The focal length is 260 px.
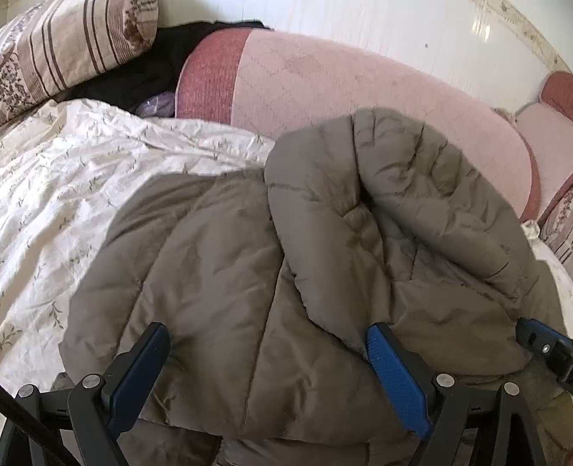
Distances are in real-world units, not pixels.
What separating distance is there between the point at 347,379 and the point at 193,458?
0.278ft

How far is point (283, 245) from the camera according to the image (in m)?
0.14

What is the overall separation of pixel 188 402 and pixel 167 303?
0.163 feet

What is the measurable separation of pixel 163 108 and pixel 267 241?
0.38 m

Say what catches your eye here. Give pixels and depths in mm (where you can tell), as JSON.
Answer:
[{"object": "thick hump", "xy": [408, 206], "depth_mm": 144}, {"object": "striped pillow", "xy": [40, 56]}, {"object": "large grey-brown quilted puffer jacket", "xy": [253, 291], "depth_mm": 121}, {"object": "white floral sheet", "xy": [22, 231]}, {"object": "pink padded headboard", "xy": [348, 82], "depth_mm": 334}]

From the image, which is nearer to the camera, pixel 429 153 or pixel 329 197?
pixel 329 197

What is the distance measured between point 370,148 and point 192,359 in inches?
6.60

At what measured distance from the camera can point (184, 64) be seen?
0.36 metres

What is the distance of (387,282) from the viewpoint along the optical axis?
128 mm

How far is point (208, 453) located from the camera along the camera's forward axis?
9.1cm

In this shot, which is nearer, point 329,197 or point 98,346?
point 98,346

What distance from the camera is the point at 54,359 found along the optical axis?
0.12 m

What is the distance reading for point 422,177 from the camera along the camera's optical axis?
0.16 m

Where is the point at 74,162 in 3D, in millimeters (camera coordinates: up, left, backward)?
(102, 282, -261)

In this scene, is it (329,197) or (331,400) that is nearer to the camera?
(331,400)

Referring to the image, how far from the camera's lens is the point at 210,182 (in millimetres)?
192

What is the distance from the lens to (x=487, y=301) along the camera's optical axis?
113 millimetres

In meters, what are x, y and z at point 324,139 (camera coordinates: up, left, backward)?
(0.070, -0.029, -0.187)
